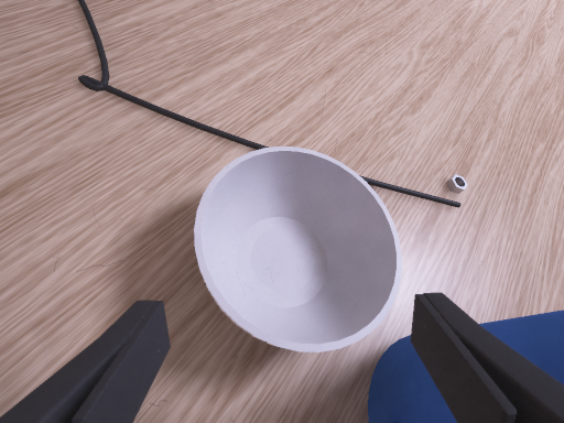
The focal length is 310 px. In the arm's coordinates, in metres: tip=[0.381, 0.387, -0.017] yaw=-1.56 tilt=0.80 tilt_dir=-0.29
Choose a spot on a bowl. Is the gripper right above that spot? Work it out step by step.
Bowl: at (297, 249)
Going straight down, the gripper lands at: (262, 333)
Offset right in the image ≈ 0.030 m
Offset up in the image ≈ 0.051 m
Image right, in the arm's axes = (cos(yaw), sin(yaw)) = (cos(-1.56), sin(-1.56)) = (0.011, -1.000)
Image up, in the arm's axes = (-sin(yaw), cos(yaw)) = (1.000, 0.011)
Move = offset right · image right + offset up · image up = 0.030 · (0.011, -1.000) + 0.051 · (1.000, 0.011) = (0.051, -0.029) m
Goal = tip + move = (0.381, 0.387) + (0.051, -0.029) = (0.432, 0.358) m
Distance to move = √(0.051² + (-0.029)²) = 0.059 m
Lined up (within 0.02 m)? 0.059 ≥ 0.02, so no
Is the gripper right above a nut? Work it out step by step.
Nut: at (456, 184)
Going straight down, the gripper lands at: (262, 333)
Offset right in the image ≈ 0.163 m
Offset up in the image ≈ 0.115 m
Image right, in the arm's axes = (cos(yaw), sin(yaw)) = (cos(-1.56), sin(-1.56)) = (0.011, -1.000)
Image up, in the arm's axes = (-sin(yaw), cos(yaw)) = (1.000, 0.011)
Move = offset right · image right + offset up · image up = 0.163 · (0.011, -1.000) + 0.115 · (1.000, 0.011) = (0.117, -0.162) m
Goal = tip + move = (0.381, 0.387) + (0.117, -0.162) = (0.498, 0.225) m
Distance to move = √(0.117² + (-0.162)²) = 0.200 m
Lined up (within 0.02 m)? 0.200 ≥ 0.02, so no
